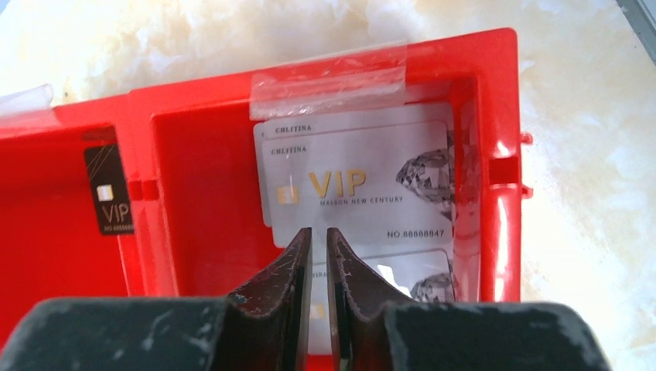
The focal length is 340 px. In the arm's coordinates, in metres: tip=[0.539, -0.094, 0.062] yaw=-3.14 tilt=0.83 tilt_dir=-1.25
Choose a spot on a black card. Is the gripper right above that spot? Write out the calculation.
Black card: at (107, 183)
Where the gripper would land: (341, 219)
Gap right in the picture ≈ -0.138 m
Gap up in the picture ≈ 0.017 m
Picture right, in the arm's axes = (cos(yaw), sin(yaw)) = (cos(-3.14), sin(-3.14)) = (-1.000, -0.002)
Picture up, in the arm's axes = (-sin(yaw), cos(yaw)) = (0.002, -1.000)
Move = gap right · picture right + gap up · picture up = -0.138 · (-1.000, -0.002) + 0.017 · (0.002, -1.000) = (0.138, -0.017) m
Target = tip + move = (0.539, -0.094) + (0.138, -0.017) = (0.677, -0.111) m
Distance to move = √(0.138² + (-0.017)²) = 0.139 m
Lined up (within 0.02 m)? 0.139 ≥ 0.02, so no
